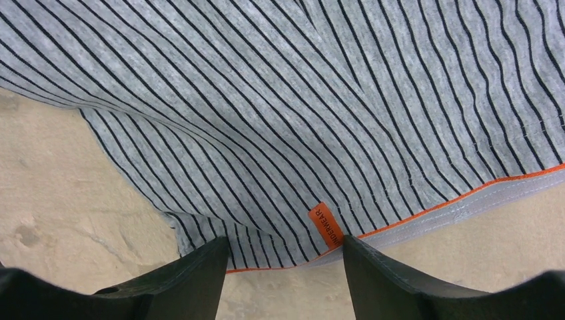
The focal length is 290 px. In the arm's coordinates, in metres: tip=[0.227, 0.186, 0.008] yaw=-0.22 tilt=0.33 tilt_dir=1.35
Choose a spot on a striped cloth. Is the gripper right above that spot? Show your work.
Striped cloth: pixel (267, 107)
Spot straight below the gripper: (282, 233)
Error right in the image ≈ -0.007 m
Error up in the image ≈ 0.064 m
Image right, in the arm's axes = (cos(yaw), sin(yaw)) = (cos(-0.22), sin(-0.22)) = (0.976, -0.218)
Image up, in the arm's axes = (-sin(yaw), cos(yaw)) = (0.218, 0.976)
Move = error right × image right + error up × image up = -0.007 × (0.976, -0.218) + 0.064 × (0.218, 0.976) = (0.007, 0.064) m
Target = tip + move = (0.227, 0.186) + (0.007, 0.064) = (0.234, 0.250) m
Distance to move = √(0.007² + 0.064²) = 0.064 m
Lined up (within 0.02 m)? 0.064 ≥ 0.02, so no
